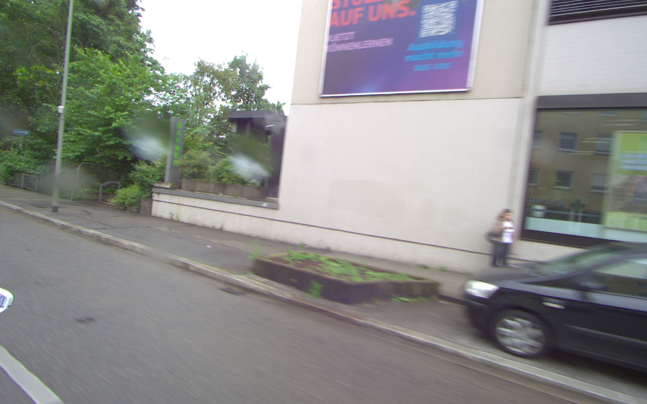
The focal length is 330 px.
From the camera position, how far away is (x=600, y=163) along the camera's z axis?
38.2ft

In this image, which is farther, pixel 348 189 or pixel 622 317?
pixel 348 189

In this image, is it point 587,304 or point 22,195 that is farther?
point 22,195

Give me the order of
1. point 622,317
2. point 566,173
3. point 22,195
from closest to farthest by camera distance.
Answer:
point 622,317, point 566,173, point 22,195

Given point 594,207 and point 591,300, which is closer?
point 591,300

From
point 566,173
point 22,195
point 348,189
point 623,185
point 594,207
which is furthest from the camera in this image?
point 22,195

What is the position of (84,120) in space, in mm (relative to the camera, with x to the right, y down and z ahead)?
(-11206, -4049, 15478)

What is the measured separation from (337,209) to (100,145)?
12.7 metres

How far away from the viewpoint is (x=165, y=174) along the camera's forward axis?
545 inches

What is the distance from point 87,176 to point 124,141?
3005 mm

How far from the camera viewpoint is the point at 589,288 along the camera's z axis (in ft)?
11.8

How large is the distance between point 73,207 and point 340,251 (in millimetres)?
11281

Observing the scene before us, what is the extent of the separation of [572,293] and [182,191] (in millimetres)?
11867

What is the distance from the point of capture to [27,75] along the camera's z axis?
56.7 ft

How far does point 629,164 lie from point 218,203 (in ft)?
36.0

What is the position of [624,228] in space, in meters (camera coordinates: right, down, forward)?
(6.09, 0.34, 6.76)

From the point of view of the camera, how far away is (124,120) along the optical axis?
16152mm

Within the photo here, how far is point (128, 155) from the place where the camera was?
53.2 ft

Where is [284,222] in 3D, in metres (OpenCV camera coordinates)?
(-1.23, 0.35, 10.25)

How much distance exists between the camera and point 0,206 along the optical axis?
39.6 ft

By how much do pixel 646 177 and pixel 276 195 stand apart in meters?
9.21

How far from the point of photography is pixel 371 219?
897cm

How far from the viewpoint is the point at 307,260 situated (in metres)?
6.99
